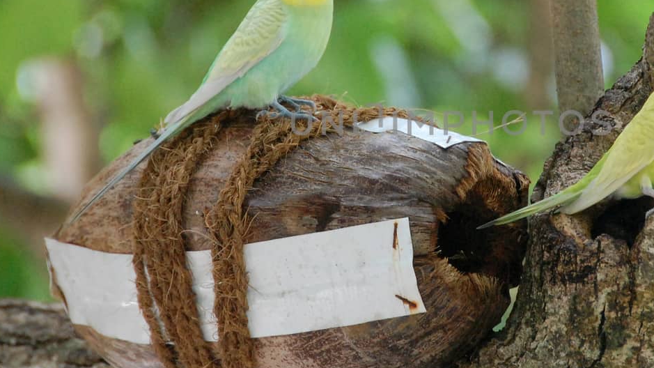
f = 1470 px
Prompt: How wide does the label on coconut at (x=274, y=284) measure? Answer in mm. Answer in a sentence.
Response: To fit around the label on coconut at (x=274, y=284), the fingers should spread 43mm.

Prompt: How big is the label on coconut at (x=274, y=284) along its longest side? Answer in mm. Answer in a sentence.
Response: The true length of the label on coconut at (x=274, y=284), not its pixel size, is 167mm.

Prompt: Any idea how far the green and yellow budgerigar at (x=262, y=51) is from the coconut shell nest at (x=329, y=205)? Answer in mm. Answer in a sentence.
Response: The distance of the green and yellow budgerigar at (x=262, y=51) from the coconut shell nest at (x=329, y=205) is about 88mm.

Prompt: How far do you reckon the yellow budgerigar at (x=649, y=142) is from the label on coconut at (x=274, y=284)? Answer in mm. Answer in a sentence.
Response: The distance from the yellow budgerigar at (x=649, y=142) to the label on coconut at (x=274, y=284) is 190mm.

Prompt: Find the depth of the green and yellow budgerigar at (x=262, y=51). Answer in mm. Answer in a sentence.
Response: In this image, the depth of the green and yellow budgerigar at (x=262, y=51) is roughly 734mm.

